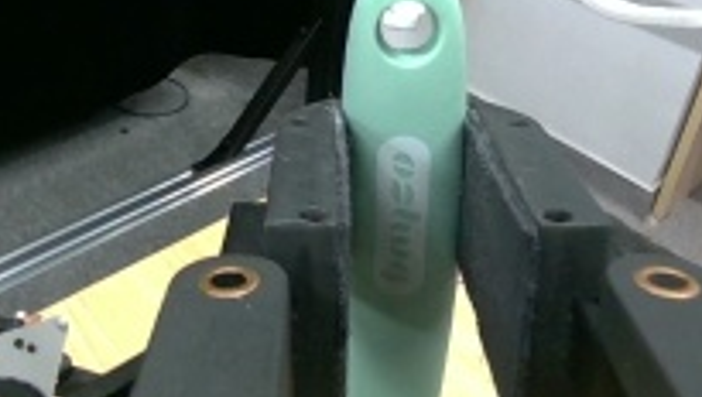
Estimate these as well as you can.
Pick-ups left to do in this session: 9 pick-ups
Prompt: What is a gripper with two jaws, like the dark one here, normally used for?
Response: Grasping and holding things

Prompt: Which is nearer in depth, the point at (x=234, y=111) or the pale green utensil near (x=402, y=183)?
Response: pale green utensil near (x=402, y=183)

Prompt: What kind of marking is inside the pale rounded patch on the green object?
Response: Lettering

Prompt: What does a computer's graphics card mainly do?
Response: Renders images for the display

Prompt: Estimate the distance that separates the point at (x=80, y=63) and the pale green utensil near (x=402, y=183). Answer in inches.
Response: 61

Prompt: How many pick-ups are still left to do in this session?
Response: There are 9 pick-ups left to do.

Prompt: Give me the range from the camera to the point at (x=570, y=210). Answer in inches.
Response: 3

Prompt: quick q: the point at (x=63, y=118) under 40 in from the cam?
Response: no

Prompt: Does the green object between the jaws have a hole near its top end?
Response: Yes, it does.

